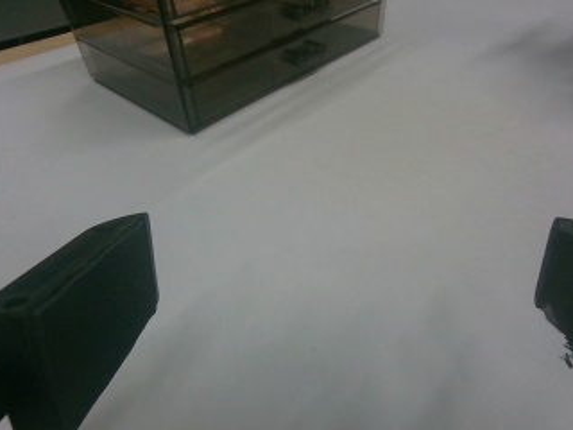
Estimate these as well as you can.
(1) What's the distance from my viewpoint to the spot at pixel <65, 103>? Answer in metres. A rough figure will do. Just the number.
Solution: 0.30
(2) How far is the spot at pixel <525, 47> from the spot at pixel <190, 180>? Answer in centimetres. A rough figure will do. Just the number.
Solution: 34
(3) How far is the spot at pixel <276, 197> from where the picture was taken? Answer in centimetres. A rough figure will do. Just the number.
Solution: 21
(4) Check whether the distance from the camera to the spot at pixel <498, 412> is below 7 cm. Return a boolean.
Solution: false
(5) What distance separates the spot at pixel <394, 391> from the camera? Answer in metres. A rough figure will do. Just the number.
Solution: 0.14
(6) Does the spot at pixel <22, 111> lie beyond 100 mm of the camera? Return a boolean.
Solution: true
